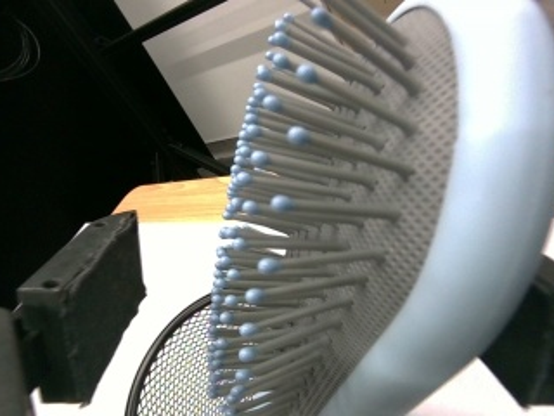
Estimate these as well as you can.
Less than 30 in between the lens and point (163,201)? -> yes
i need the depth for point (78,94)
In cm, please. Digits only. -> 131.4
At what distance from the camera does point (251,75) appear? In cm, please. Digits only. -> 144.5
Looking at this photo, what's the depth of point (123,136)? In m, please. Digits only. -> 1.446
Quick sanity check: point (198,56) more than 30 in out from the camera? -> yes
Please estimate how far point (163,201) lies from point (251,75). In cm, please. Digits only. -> 105.9
